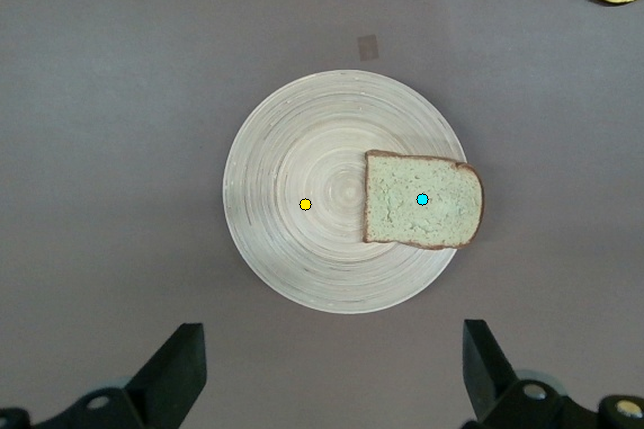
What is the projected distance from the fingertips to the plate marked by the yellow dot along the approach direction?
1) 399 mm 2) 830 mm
1) 399 mm

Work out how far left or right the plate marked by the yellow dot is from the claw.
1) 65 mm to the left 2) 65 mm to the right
1) 65 mm to the left

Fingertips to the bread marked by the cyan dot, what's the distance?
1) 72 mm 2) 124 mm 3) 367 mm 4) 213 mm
3) 367 mm

